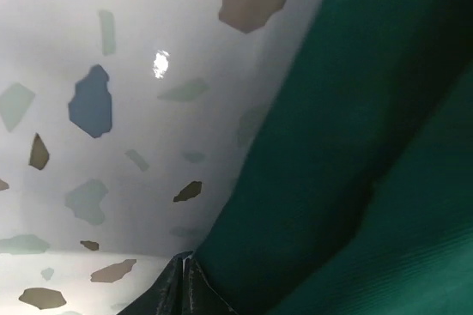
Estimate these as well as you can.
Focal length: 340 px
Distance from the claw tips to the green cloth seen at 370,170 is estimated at 0.082 m.
